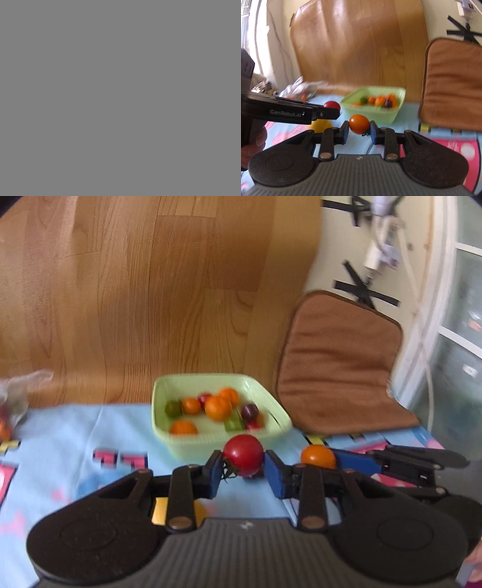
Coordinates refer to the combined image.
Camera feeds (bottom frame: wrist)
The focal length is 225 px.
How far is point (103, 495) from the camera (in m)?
0.067
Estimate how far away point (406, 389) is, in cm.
55.3
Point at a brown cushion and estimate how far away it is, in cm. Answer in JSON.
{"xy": [337, 364], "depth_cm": 46.6}
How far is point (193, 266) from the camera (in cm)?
28.7
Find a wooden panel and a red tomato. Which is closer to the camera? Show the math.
Wooden panel: pixel (150, 286), depth: about 29.0 cm
Red tomato: pixel (243, 458), depth: about 13.9 cm
Depths: 13.9 < 29.0
Closer to the camera: red tomato
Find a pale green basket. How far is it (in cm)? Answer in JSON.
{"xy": [192, 449], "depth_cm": 23.8}
